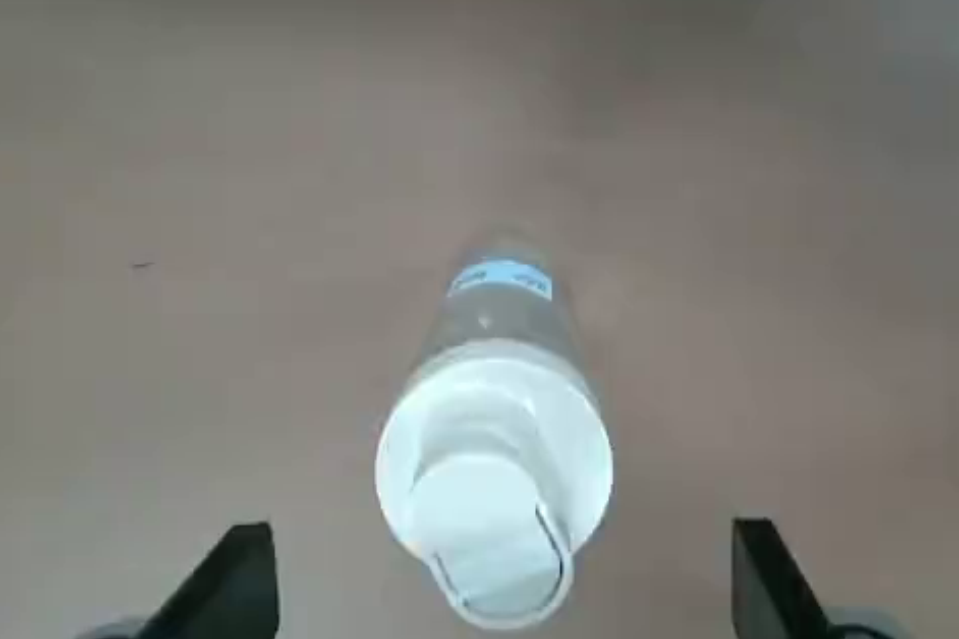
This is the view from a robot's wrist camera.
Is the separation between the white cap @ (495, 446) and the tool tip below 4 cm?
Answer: yes
